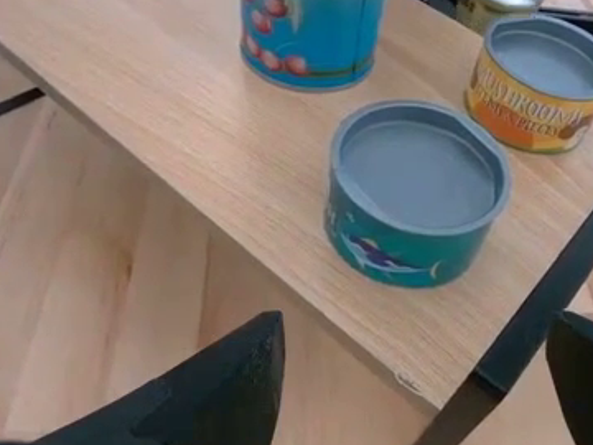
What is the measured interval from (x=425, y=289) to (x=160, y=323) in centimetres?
20.0

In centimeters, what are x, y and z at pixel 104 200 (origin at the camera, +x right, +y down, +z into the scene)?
(-13.2, -1.5, 39.8)

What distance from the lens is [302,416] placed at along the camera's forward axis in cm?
30.5

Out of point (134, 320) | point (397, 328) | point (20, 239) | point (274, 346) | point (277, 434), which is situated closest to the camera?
point (274, 346)

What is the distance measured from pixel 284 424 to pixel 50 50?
0.222 meters

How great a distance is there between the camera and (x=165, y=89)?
9.90 inches

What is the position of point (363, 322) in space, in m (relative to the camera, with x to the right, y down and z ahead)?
(0.023, 0.034, 0.182)

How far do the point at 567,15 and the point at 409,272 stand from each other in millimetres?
542

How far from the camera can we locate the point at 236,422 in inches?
3.07

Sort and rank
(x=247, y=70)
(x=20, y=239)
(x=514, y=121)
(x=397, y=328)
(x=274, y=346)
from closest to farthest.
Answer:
1. (x=274, y=346)
2. (x=397, y=328)
3. (x=514, y=121)
4. (x=247, y=70)
5. (x=20, y=239)

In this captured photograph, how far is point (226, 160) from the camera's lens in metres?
0.226

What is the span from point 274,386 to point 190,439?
0.033 m

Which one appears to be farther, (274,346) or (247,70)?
(247,70)

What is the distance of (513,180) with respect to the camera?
9.03 inches

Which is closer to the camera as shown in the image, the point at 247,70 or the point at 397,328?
the point at 397,328

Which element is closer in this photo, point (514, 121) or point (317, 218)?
point (317, 218)

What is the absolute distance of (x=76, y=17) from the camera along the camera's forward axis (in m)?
0.280

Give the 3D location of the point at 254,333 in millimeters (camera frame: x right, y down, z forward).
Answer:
(-7, 19, 93)

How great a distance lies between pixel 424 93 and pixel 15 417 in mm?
273

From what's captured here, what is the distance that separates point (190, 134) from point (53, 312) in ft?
0.565

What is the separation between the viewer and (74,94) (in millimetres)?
245

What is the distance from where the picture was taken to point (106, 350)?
0.328 metres

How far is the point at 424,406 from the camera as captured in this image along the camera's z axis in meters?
0.169
